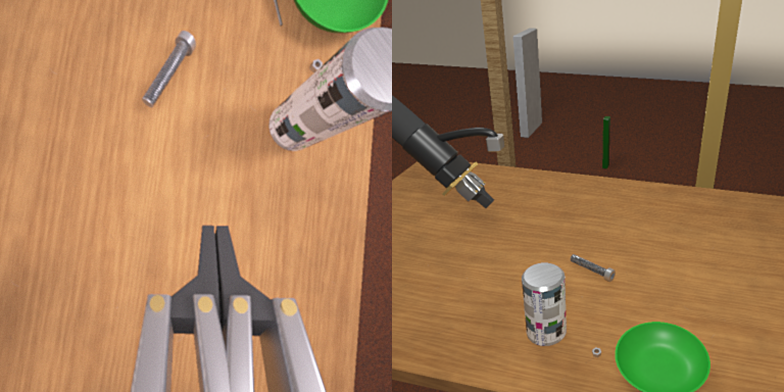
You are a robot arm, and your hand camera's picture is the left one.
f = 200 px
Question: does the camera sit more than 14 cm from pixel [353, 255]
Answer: Yes

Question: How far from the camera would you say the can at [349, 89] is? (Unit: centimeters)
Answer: 15.5 cm

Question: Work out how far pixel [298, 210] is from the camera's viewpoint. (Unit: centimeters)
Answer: 27.1 cm

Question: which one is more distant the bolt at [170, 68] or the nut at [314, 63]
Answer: The nut

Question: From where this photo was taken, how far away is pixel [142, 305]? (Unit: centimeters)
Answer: 23.9 cm

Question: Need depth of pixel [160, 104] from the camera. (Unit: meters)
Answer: 0.254 m

